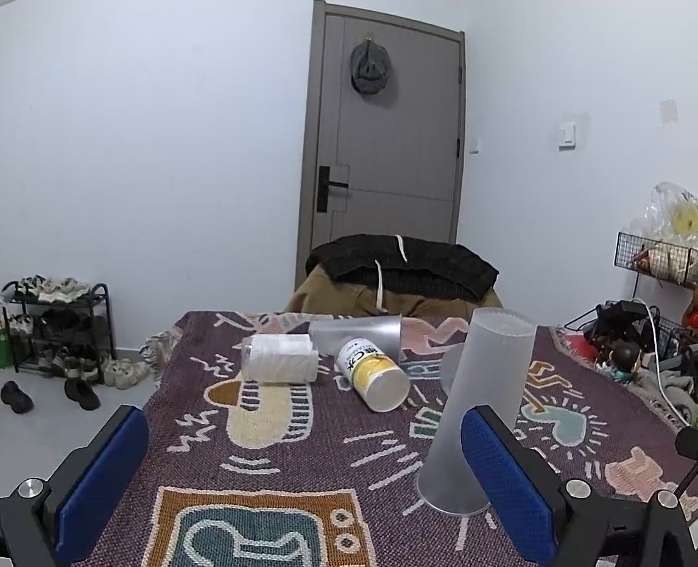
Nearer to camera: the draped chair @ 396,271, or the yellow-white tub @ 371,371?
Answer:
The yellow-white tub
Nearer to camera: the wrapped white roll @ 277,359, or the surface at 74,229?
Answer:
The wrapped white roll @ 277,359
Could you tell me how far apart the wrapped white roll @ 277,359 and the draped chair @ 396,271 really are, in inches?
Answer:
~21.1 inches
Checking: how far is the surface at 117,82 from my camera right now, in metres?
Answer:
~1.455 metres
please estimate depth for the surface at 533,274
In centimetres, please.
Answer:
~142.6 centimetres
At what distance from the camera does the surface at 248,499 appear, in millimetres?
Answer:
~290 millimetres
